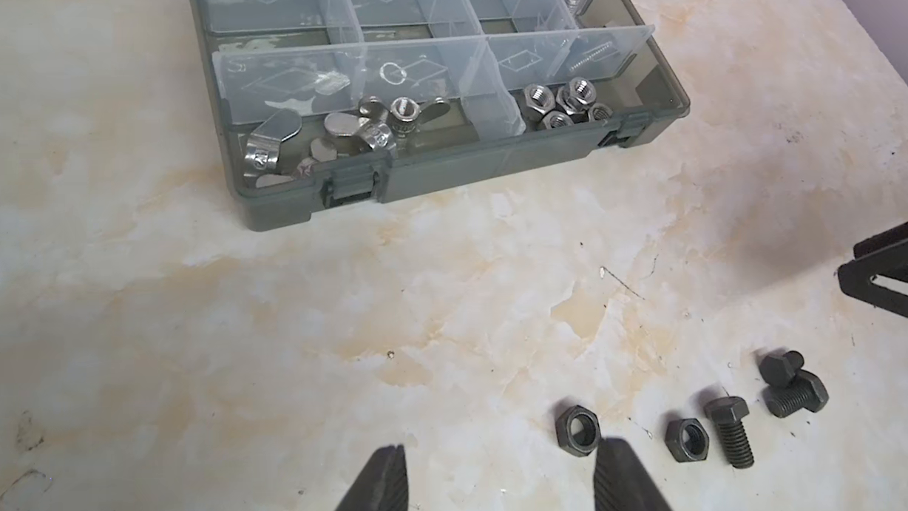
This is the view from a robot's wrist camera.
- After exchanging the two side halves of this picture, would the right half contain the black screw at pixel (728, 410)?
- No.
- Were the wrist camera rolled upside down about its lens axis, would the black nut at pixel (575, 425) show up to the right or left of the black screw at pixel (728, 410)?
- Right.
